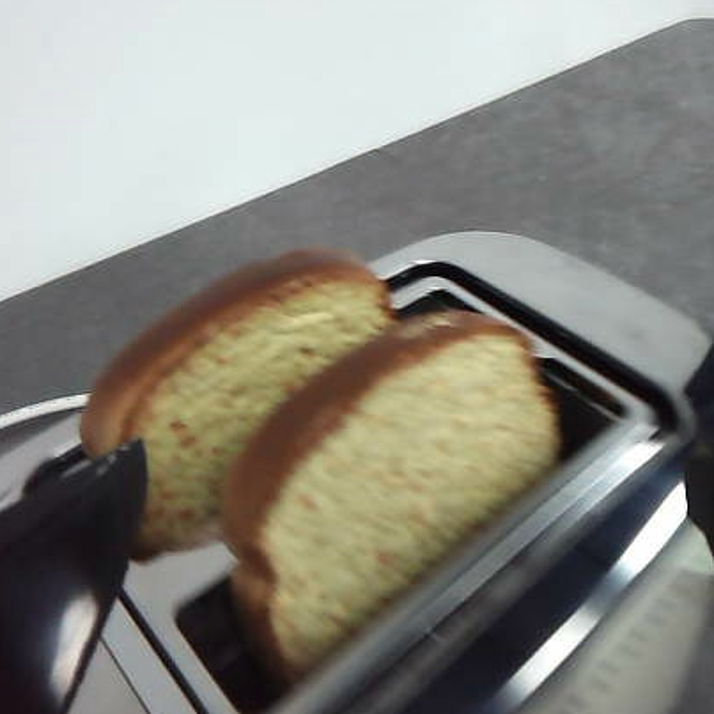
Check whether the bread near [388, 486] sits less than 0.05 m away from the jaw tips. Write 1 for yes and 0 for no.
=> 0
